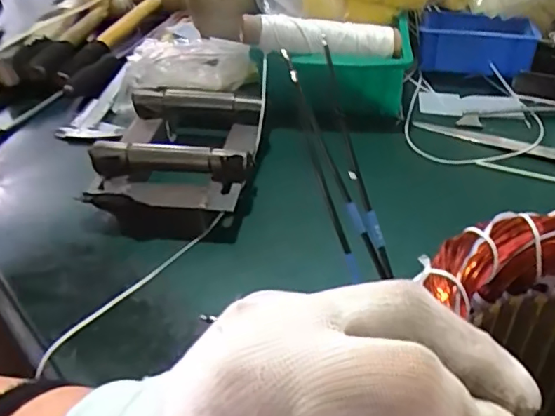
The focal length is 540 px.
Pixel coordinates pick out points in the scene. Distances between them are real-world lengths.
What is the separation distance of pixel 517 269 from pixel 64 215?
1.362 feet

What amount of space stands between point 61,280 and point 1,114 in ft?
0.938

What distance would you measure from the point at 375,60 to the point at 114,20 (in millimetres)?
408

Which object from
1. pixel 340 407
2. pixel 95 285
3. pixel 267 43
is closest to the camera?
pixel 340 407

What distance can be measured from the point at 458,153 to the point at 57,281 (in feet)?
1.317

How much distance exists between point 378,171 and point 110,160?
0.272 metres

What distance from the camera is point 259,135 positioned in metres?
0.557

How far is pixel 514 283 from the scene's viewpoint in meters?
0.235

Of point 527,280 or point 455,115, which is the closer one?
point 527,280

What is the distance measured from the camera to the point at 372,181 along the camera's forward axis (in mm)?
583

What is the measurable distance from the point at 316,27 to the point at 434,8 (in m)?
0.198

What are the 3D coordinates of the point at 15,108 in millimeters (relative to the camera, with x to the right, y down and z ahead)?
(-300, -116, 656)

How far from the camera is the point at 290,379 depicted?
0.467 ft

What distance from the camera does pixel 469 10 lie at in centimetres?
68.4

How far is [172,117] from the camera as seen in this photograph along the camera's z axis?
1.936 ft

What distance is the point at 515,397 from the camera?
15.9cm

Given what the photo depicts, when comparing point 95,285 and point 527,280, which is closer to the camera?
point 527,280

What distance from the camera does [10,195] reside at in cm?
54.4

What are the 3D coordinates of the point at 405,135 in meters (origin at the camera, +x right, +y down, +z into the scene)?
(0.139, -0.079, 0.575)

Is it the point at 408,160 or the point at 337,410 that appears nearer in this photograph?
the point at 337,410

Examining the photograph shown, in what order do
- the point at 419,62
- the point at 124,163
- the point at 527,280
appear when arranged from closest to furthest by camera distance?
the point at 527,280 → the point at 124,163 → the point at 419,62

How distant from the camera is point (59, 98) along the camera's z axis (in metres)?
0.653

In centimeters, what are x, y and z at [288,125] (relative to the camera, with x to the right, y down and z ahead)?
(1.3, -9.6, 63.0)
